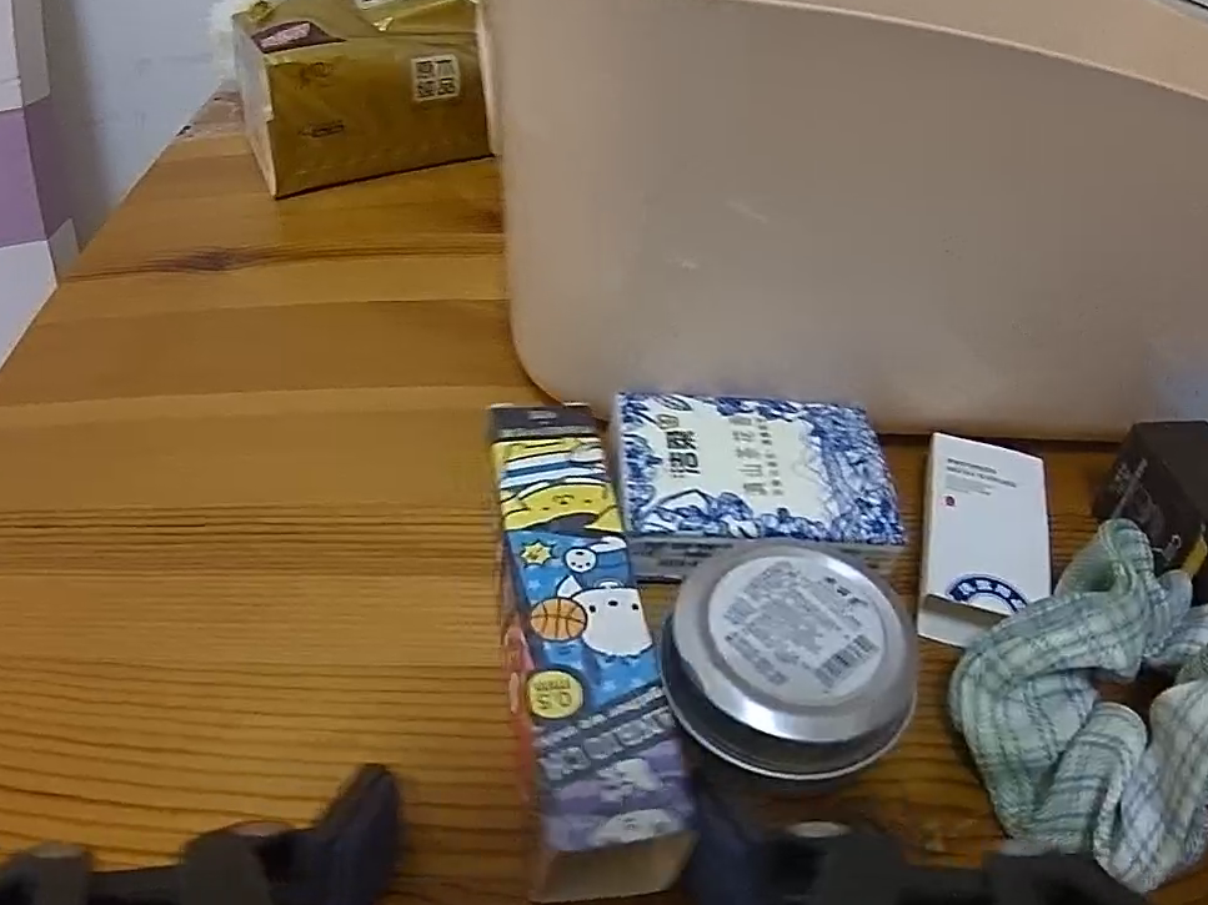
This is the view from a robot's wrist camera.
[request] Teleop here, how wide is the long cartoon carton so I can set the jaws?
[reply] 2.4 centimeters
[request] what is distance of the long cartoon carton to the camera
[A] 114.7 centimeters
[B] 31.2 centimeters
[C] 59.8 centimeters
[D] 16.3 centimeters
[reply] D
[request] For this image, determine the depth of the round tin.
[A] 52.5 centimeters
[B] 29.7 centimeters
[C] 93.1 centimeters
[D] 16.7 centimeters
[reply] D
